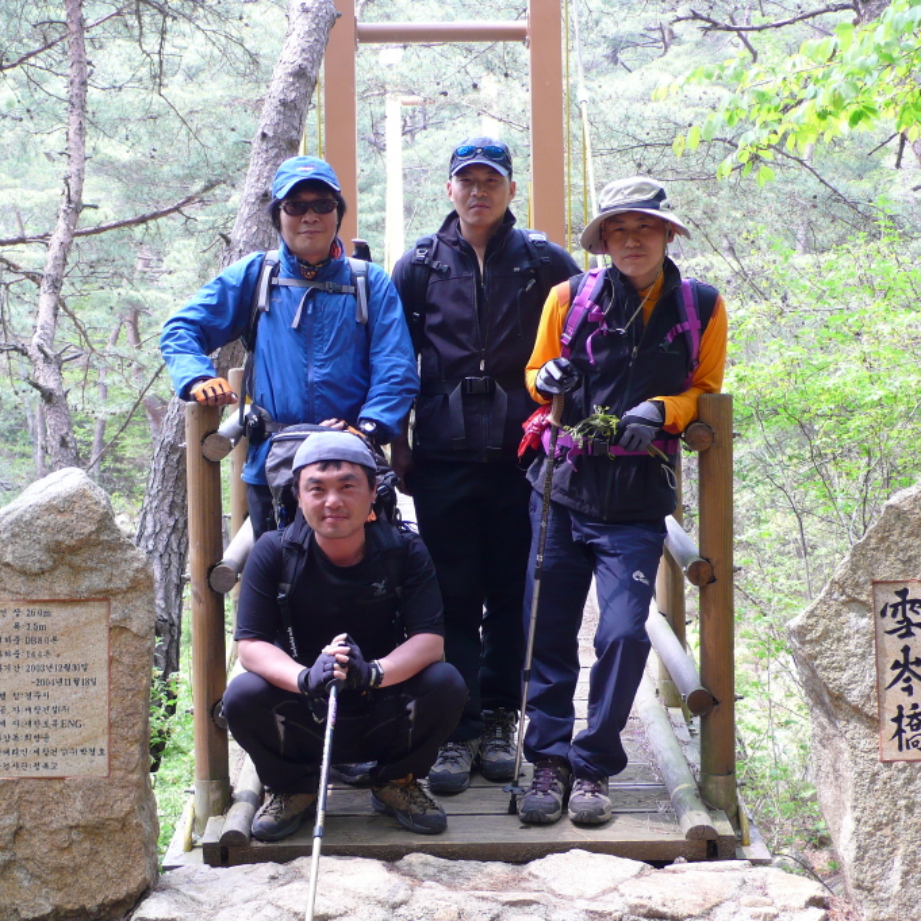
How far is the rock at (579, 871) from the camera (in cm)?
270.1
